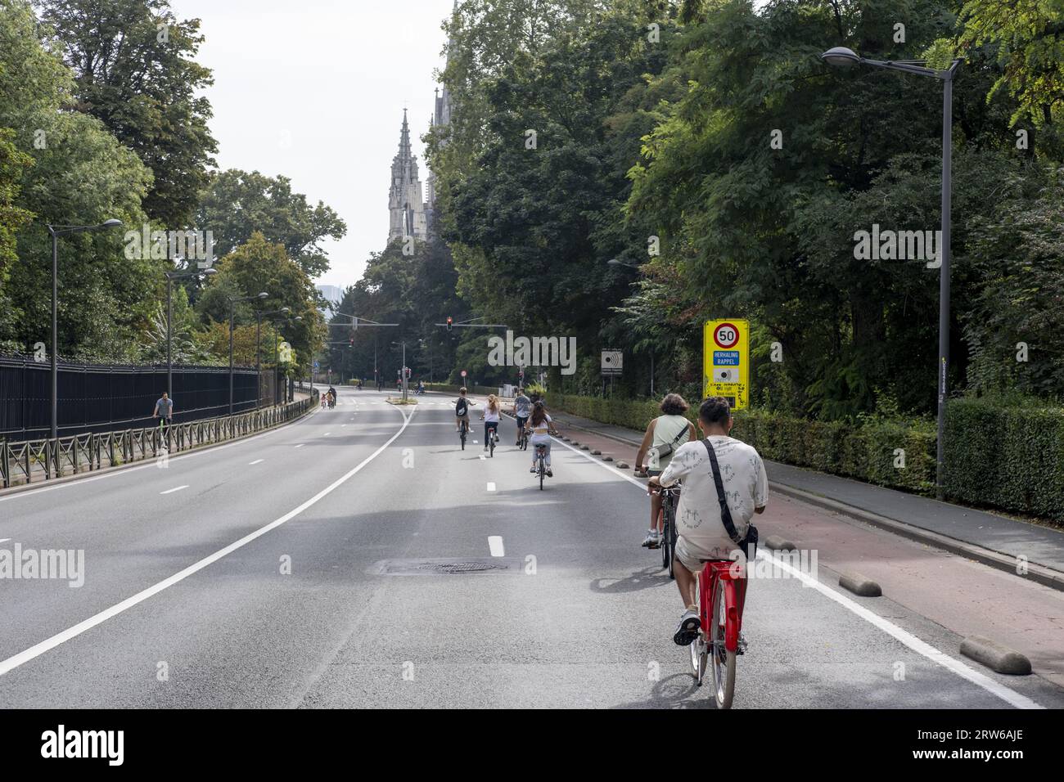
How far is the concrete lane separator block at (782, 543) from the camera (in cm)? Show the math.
Edge pixels: (764, 543), (796, 546)
Actual span ≈ 39.3 cm
Span in the image = √((796 - 764)² + (546 - 543)²) = 32 px
Focal length ≈ 1100 px
Depth = focal length · actual span / span in the image = 1100 · 39.3 / 32 = 1350.9 cm
